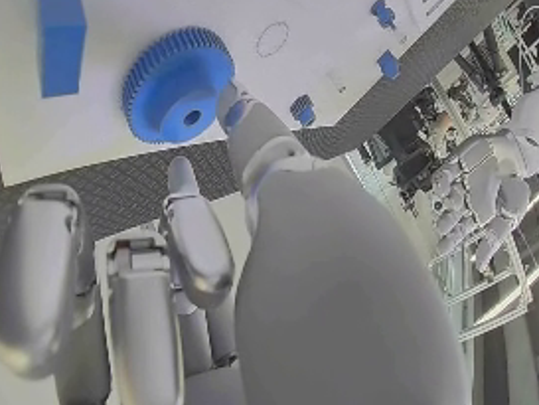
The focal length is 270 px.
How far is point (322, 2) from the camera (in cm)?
14.5
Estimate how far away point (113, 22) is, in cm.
8.6
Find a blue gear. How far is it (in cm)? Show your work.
Position in the image: (172, 89)
Edges: (151, 141), (200, 27)
Apparent span = √((200 - 151)² + (141 - 27)²) = 124 px
Actual span ≈ 5.5 cm
Distance = focal length · actual span / apparent span = 270 · 5.5 / 124 = 12.0 cm
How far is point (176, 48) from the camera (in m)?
0.11
